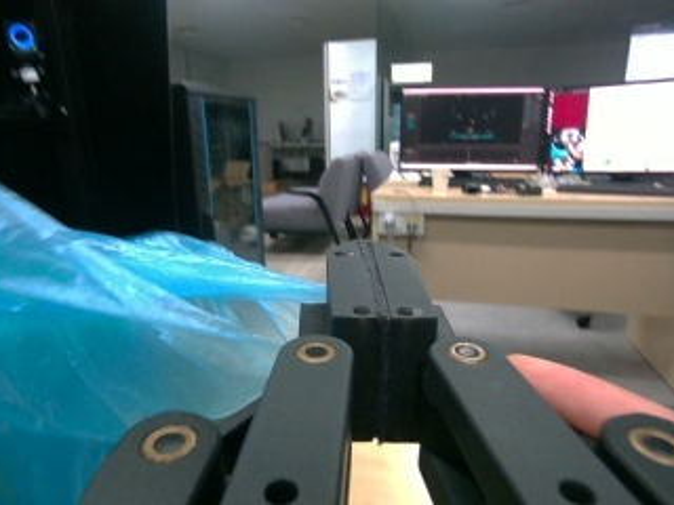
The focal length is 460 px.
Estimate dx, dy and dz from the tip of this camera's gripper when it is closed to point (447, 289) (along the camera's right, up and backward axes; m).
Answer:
(0.423, -0.137, -1.679)

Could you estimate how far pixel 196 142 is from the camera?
159.7 cm

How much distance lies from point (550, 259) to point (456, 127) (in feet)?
2.402

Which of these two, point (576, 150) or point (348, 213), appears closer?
point (576, 150)

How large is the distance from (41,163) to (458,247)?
57.26 inches

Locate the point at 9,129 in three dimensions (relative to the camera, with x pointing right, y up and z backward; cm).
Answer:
(-96.1, 36.2, -131.2)

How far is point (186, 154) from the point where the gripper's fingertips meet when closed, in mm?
1573

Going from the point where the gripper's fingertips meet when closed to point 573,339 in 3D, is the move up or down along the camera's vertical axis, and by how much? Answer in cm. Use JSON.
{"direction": "down", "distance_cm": 41.9}

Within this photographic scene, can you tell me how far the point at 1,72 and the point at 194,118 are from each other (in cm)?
56.4

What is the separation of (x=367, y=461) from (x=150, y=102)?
1328 millimetres

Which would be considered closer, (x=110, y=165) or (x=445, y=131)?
(x=110, y=165)

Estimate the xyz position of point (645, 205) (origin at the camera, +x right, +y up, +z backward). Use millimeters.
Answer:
(1044, 160, -1561)

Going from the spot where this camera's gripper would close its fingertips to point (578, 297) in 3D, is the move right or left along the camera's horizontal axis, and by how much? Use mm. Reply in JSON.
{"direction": "right", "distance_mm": 889}

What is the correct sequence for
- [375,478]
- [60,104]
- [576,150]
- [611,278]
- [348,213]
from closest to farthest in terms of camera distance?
[375,478] → [60,104] → [611,278] → [576,150] → [348,213]

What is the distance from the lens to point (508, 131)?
6.679 ft

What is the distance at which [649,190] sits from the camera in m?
1.718

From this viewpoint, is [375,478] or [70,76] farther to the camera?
[70,76]

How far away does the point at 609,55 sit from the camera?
602.8cm

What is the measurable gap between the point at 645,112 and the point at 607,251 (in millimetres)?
630

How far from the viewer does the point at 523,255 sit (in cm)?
170.2

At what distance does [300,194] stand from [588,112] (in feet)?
7.397

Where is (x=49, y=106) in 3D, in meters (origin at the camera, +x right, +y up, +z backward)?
(-0.889, 0.453, -1.386)

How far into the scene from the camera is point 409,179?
2174mm

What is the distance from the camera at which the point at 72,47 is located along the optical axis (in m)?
1.408

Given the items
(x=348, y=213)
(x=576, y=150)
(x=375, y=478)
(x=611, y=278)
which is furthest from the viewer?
(x=348, y=213)

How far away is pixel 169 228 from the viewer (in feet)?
5.063

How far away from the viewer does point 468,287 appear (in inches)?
69.79
